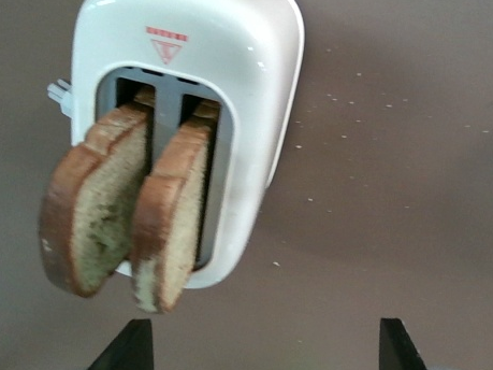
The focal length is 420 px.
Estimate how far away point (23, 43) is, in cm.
41.2
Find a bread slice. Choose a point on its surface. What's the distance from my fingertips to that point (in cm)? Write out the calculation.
Where the fingertips would meet: at (267, 329), depth ≈ 16.4 cm
Bread slice: at (167, 222), depth ≈ 21.6 cm
Forward = object depth - fingertip depth = 21.6 - 16.4 = 5.2 cm
Right of the fingertips ≈ -5.5 cm
Down from the fingertips ≈ -3.6 cm
Distance = sqrt(forward^2 + right^2 + down^2) = sqrt(5.2^2 + (-5.5)^2 + (-3.6)^2) = 8.4 cm
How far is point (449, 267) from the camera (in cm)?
48.9
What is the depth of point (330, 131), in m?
0.425
